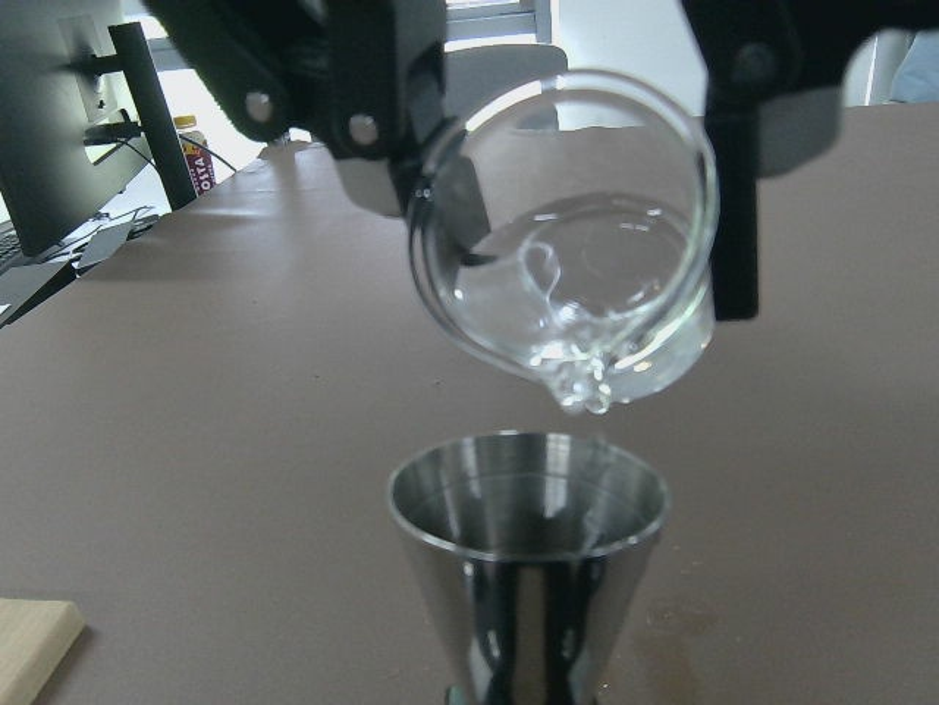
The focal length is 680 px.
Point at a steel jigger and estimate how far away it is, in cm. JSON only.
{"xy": [528, 564], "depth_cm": 9.9}
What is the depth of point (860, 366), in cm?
45.7
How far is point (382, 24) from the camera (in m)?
0.10
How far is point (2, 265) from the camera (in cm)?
100.9
